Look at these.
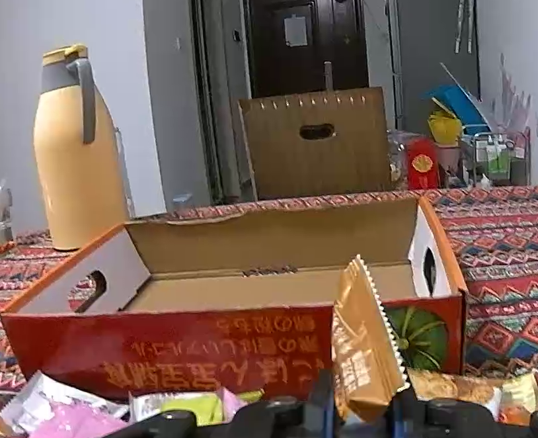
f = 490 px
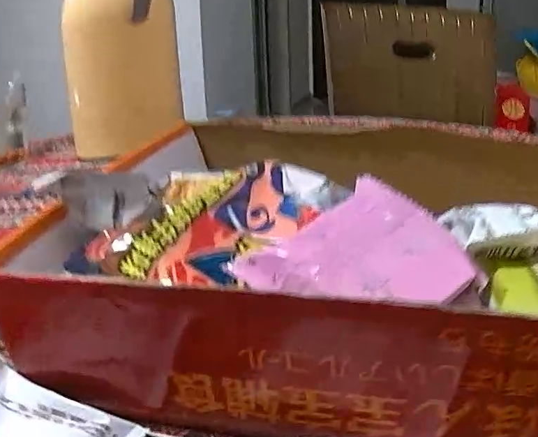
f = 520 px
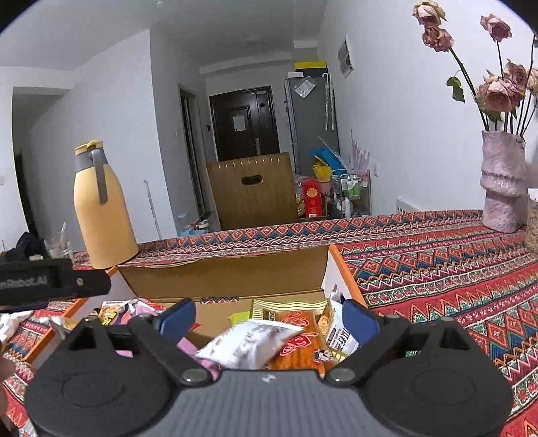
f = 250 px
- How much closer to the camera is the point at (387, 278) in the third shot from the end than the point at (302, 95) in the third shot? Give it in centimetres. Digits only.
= 212.4
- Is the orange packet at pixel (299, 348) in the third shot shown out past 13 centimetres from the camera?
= yes
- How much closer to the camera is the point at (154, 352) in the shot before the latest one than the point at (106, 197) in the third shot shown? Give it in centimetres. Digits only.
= 30.2
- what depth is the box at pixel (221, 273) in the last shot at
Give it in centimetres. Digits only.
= 33.8
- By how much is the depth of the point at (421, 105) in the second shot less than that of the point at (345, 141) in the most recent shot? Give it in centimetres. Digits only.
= 133.6
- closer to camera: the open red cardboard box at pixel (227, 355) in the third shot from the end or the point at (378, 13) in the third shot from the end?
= open red cardboard box at pixel (227, 355) in the third shot from the end
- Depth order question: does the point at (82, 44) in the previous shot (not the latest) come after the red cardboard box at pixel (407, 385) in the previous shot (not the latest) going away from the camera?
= yes
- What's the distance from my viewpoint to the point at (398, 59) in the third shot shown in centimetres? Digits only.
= 93.0
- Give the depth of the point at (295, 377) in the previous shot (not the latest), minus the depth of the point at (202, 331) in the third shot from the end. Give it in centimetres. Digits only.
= -12.9
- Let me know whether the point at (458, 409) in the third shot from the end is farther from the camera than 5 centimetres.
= yes
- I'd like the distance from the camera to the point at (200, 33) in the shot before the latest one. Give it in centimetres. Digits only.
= 272.3
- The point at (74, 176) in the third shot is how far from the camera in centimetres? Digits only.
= 254.1
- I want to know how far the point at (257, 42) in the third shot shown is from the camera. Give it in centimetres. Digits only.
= 305.4
